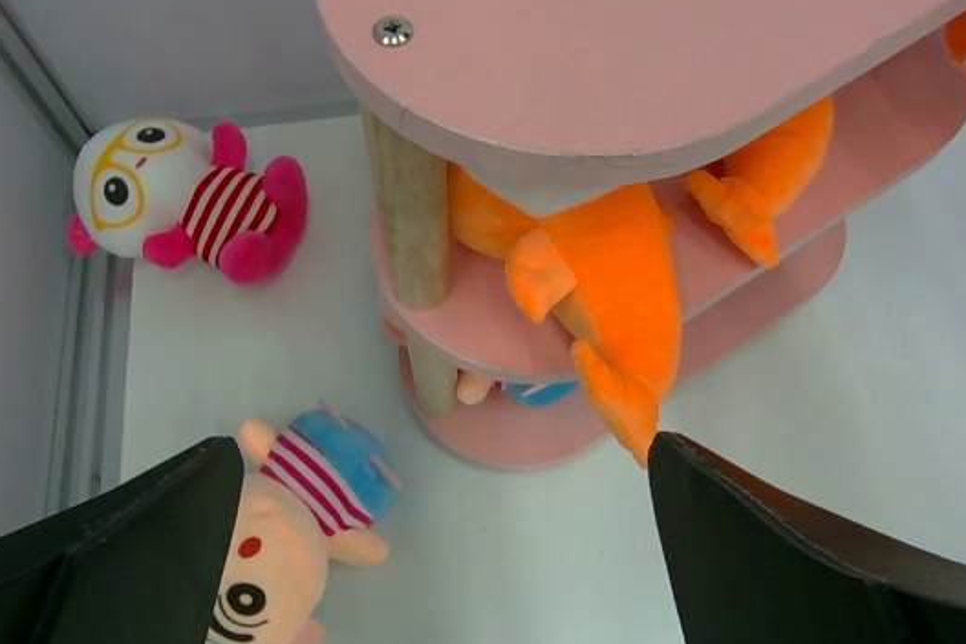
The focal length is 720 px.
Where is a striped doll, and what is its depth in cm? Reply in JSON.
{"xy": [165, 194], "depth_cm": 55.9}
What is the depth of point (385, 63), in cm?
22.1
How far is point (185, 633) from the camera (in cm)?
11.9
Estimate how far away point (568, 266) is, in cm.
31.7
